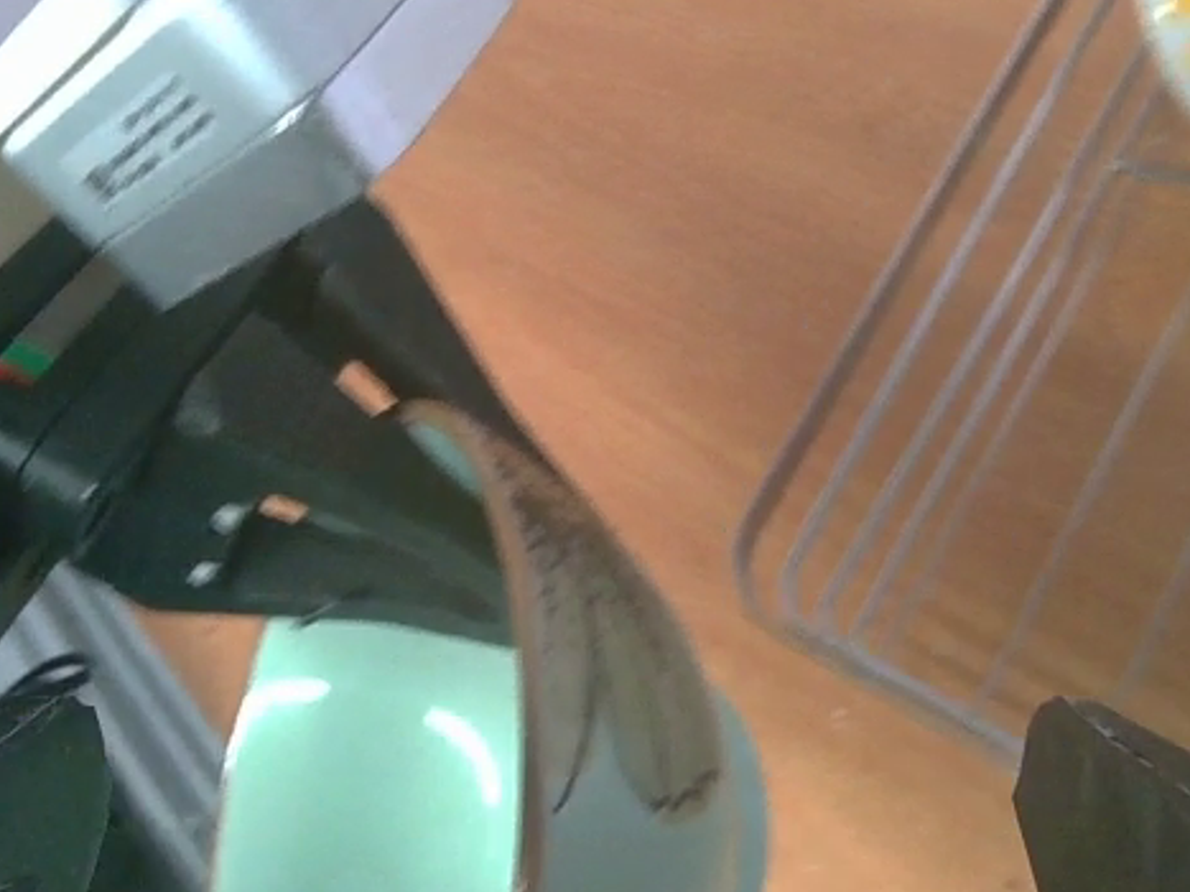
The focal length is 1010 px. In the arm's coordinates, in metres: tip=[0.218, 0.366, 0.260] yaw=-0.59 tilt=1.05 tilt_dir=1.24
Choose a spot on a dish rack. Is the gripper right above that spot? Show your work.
Dish rack: at (1076, 467)
Spot straight below the gripper: (626, 789)
Error right in the picture ≈ 0.075 m
Error up in the picture ≈ 0.132 m
Picture right, in the arm's axes = (cos(yaw), sin(yaw)) = (cos(-0.59), sin(-0.59)) = (0.831, -0.556)
Picture up, in the arm's axes = (-sin(yaw), cos(yaw)) = (0.556, 0.831)
Move = error right × picture right + error up × picture up = 0.075 × (0.831, -0.556) + 0.132 × (0.556, 0.831) = (0.136, 0.068) m
New position = tip + move = (0.218, 0.366) + (0.136, 0.068) = (0.354, 0.434) m
Length of the move = √(0.136² + 0.068²) = 0.152 m
Lined up (within 0.02 m)? 0.152 ≥ 0.02, so no
